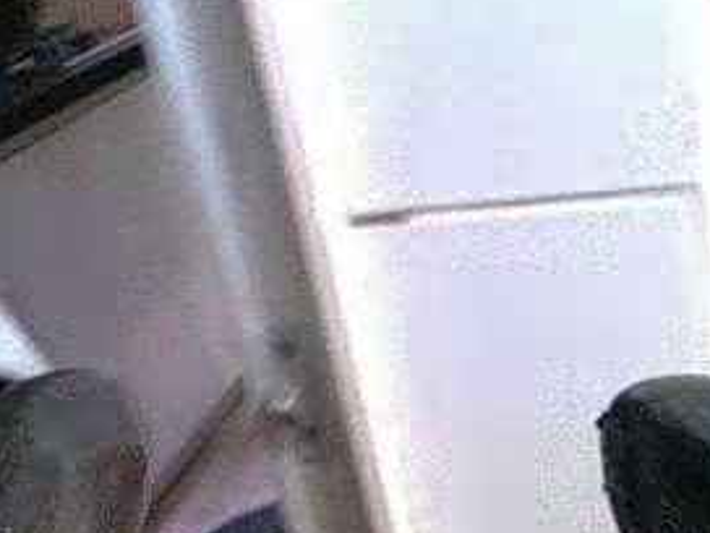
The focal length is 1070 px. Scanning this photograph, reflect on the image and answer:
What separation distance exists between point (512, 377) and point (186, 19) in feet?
0.611

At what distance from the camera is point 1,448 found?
0.079 metres

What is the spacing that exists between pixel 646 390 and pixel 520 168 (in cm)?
29.0

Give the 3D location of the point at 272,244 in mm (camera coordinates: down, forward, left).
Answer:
(-8, 426, 33)

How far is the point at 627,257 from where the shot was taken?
0.387 metres

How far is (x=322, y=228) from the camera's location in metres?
0.416

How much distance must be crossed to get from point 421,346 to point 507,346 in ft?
0.114

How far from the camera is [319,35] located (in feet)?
1.255

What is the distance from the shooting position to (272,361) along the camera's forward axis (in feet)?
1.477

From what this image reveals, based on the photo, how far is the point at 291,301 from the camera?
43.6cm

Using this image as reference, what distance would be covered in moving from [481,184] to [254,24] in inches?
3.93

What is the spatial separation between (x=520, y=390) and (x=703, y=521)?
1.136ft

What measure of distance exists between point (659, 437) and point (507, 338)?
1.071ft

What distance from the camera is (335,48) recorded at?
383mm

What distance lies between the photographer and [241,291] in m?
0.441

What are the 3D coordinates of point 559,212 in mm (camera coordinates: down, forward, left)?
(-19, 386, -73)

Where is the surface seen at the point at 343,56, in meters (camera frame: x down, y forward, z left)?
(-0.075, 0.384, 0.005)

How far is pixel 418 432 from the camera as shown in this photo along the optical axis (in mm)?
451
